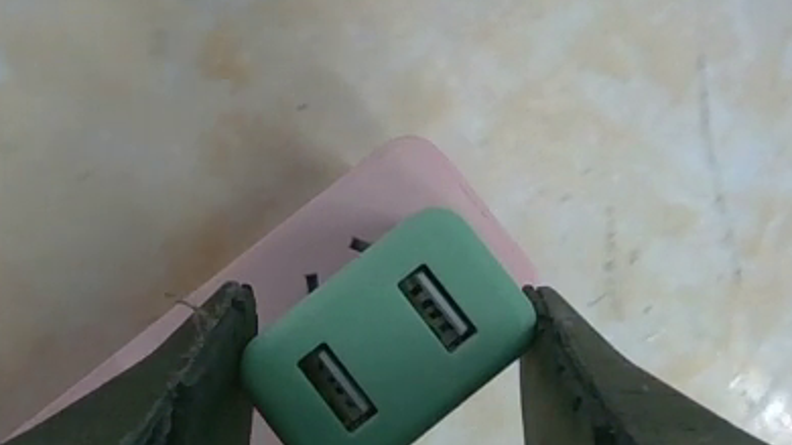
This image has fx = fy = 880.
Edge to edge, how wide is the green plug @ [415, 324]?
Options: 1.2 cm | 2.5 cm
2.5 cm
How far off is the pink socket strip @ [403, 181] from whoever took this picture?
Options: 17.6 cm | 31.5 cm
17.6 cm
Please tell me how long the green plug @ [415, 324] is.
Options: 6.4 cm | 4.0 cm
4.0 cm
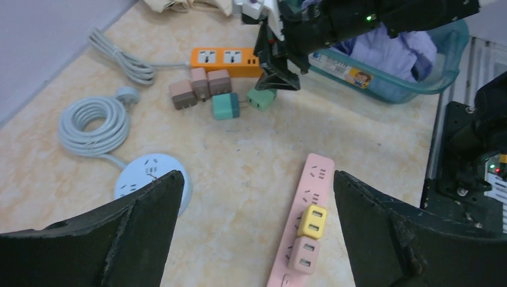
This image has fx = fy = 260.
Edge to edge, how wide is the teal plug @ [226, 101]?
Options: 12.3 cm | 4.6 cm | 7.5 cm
4.6 cm
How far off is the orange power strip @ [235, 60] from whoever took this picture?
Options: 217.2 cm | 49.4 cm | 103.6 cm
49.4 cm
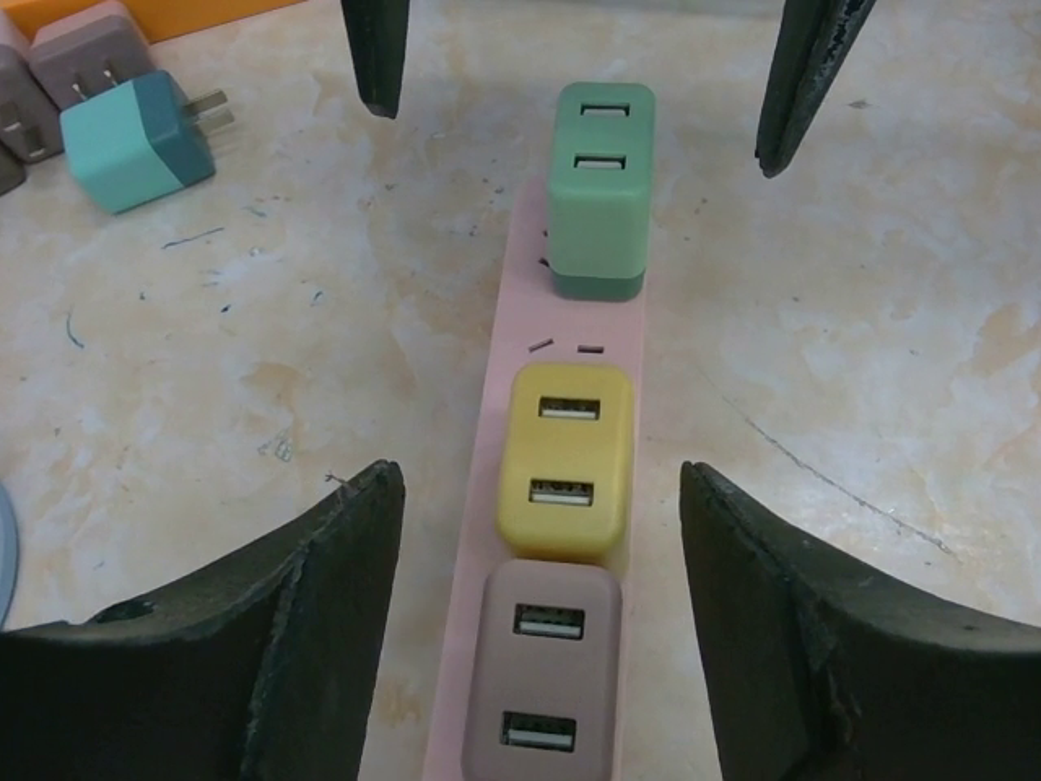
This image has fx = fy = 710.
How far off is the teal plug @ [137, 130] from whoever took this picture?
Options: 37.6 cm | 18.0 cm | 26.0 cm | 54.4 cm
26.0 cm
